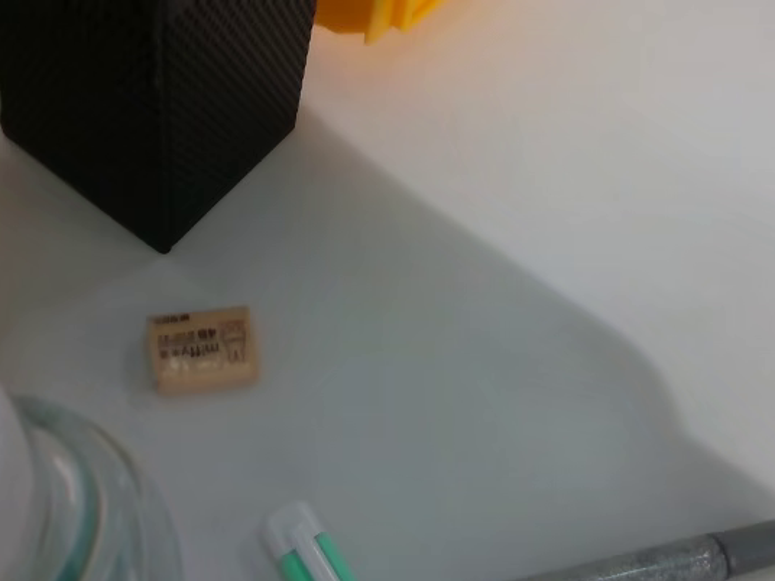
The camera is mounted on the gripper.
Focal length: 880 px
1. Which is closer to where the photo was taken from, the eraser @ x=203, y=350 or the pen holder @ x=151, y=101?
the pen holder
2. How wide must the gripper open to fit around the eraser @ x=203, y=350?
roughly 31 millimeters
